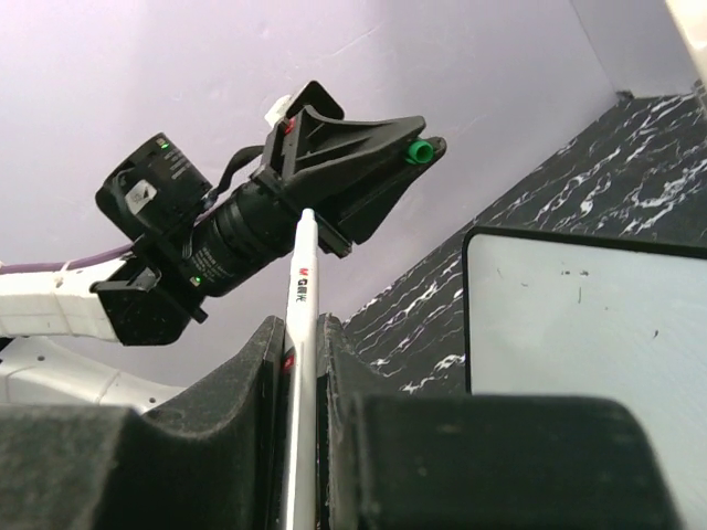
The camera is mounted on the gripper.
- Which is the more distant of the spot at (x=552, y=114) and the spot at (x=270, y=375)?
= spot at (x=552, y=114)
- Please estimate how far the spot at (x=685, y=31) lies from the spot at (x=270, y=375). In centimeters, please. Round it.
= 33
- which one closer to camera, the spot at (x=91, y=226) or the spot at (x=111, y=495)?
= spot at (x=111, y=495)
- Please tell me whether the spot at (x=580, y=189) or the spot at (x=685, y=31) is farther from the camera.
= spot at (x=580, y=189)
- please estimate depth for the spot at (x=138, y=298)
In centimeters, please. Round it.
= 35
